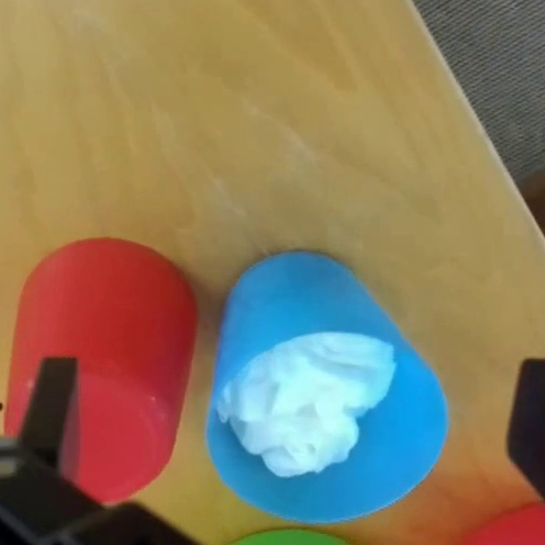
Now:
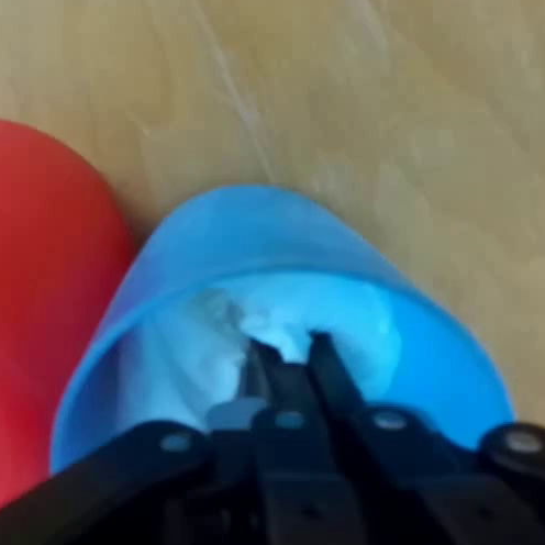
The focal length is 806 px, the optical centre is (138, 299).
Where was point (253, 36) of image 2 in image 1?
[234, 167]
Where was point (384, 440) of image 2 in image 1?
on the gripper
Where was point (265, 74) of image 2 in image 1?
[245, 187]
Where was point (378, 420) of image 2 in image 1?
on the gripper
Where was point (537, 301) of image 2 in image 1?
[443, 290]
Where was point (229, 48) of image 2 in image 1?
[220, 176]
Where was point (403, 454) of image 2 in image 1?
on the gripper
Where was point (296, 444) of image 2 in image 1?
on the gripper
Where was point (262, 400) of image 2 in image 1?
on the gripper
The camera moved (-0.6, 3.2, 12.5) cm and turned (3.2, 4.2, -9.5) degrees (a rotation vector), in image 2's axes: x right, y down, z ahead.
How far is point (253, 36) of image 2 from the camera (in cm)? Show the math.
In image 1: (234, 167)
Lens distortion: small
Corrected for the turn = (234, 167) rotated by (-3.2, -4.2, 9.5) degrees = (191, 226)
Shift in y = 226 - 36 = 190 px
Pixels from centre = 226 - 299 = -73 px
Depth = (focal length * move down - pixels from centre * move ahead) / shift = (806 * 3.2 - (-73) * 12.5) / 190 = (2579.2 - (-912.5)) / 190 = 3491.7 / 190 = 18.4 cm
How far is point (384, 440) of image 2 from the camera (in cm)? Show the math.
In image 1: it moves with the camera, so can't triangulate
Depth: about 12.2 cm
